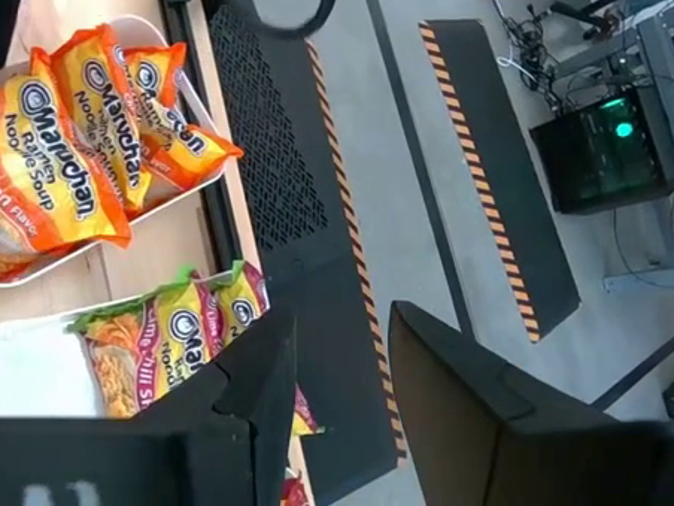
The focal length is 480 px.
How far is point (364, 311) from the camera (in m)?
1.53
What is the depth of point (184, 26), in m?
0.46
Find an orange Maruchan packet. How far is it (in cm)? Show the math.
Location: (88, 58)
Endpoints: (79, 30), (132, 217)
Size in pixels = √((132 - 79)² + (217 - 30)²) = 194 px
Physical size ≈ 13.3 cm
Depth = focal length · physical size / size in pixels = 480 · 13.3 / 194 = 32.9 cm
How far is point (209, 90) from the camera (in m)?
0.47
